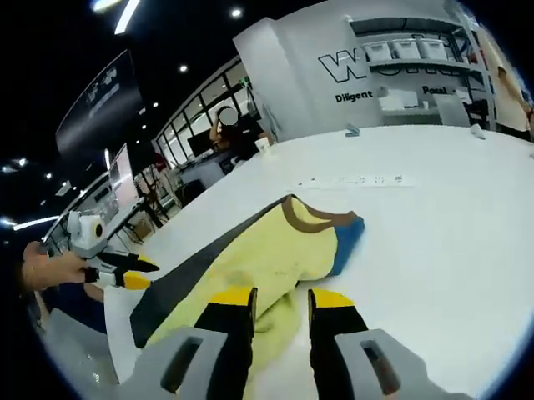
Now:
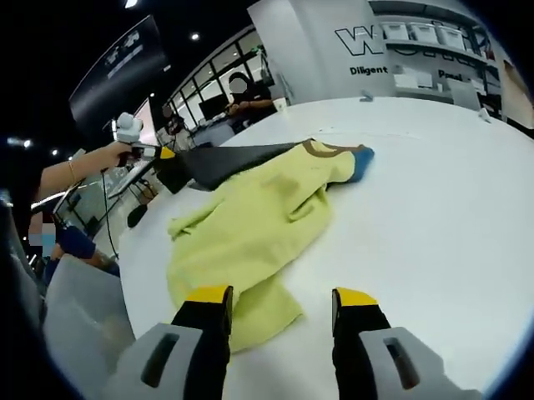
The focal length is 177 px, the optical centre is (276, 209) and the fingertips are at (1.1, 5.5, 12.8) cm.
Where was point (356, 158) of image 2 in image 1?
[339, 241]
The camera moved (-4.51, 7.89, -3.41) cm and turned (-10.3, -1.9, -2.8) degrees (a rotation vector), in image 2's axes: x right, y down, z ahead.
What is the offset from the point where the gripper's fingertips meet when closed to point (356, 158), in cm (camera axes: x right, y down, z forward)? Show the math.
Match in image 1: (339, 241)
Lens distortion: too large to triangulate
Depth ~ 24.4 cm
Right of the camera ~ 12.3 cm
Down from the camera ~ -7.8 cm
Offset = (right, down, depth) - fingertips = (12.3, -7.8, 24.4) - (1.1, 5.5, 12.8) = (11.2, -13.3, 11.6) cm
Would closing now pinch that exact spot? no
